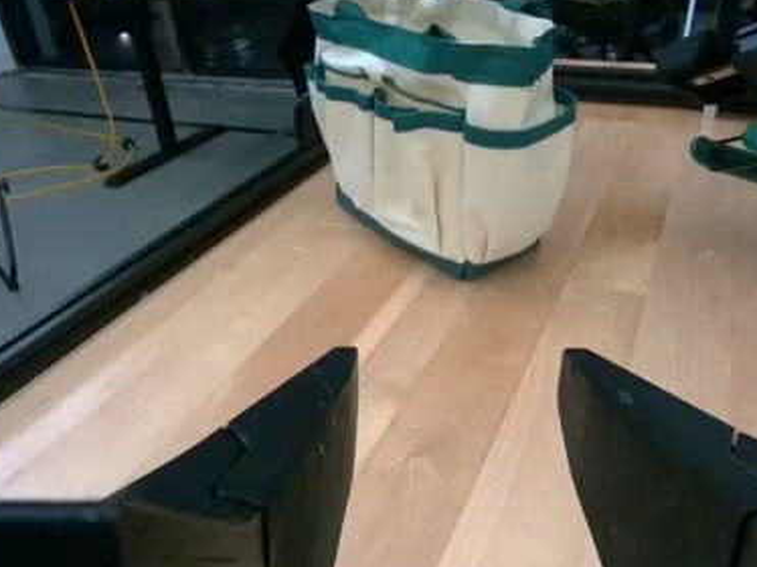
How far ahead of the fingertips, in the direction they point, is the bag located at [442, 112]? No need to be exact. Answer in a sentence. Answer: The fingertips would draw level with the bag located at [442, 112] after a forward move of 27 cm.
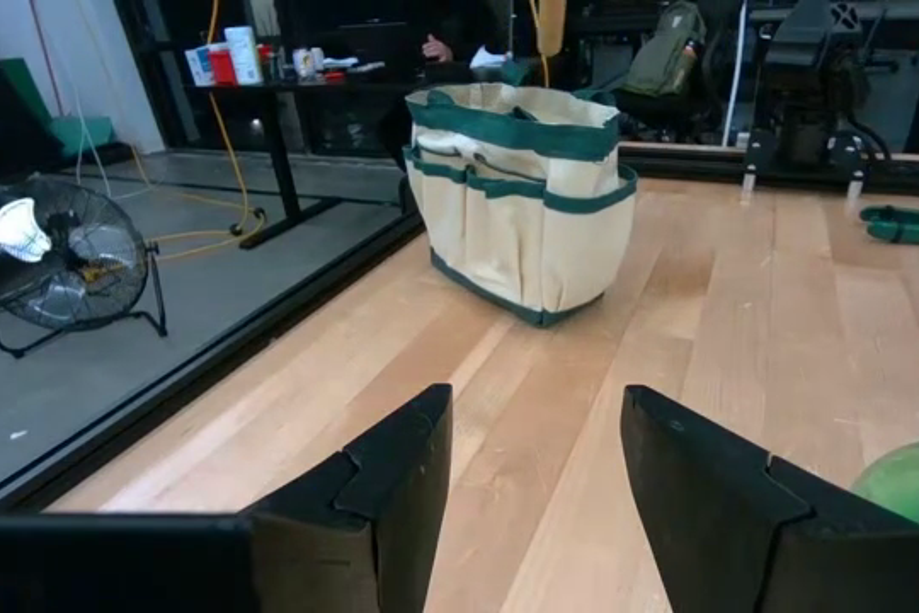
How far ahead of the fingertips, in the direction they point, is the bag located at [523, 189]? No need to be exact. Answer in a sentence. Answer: The fingertips would draw level with the bag located at [523, 189] after a forward move of 27 cm.
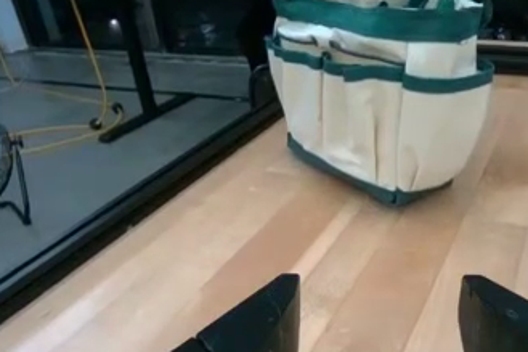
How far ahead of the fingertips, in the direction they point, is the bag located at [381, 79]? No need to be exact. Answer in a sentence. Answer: The fingertips would draw level with the bag located at [381, 79] after a forward move of 26 cm.
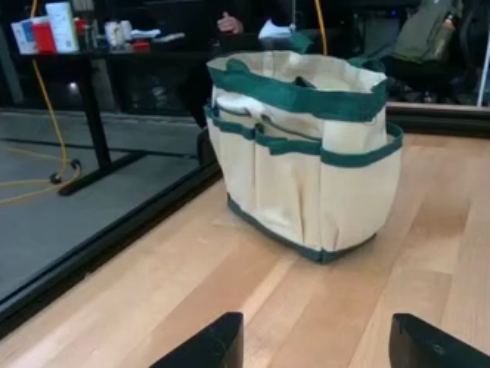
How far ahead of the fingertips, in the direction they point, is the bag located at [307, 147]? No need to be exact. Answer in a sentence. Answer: The fingertips would draw level with the bag located at [307, 147] after a forward move of 26 cm.
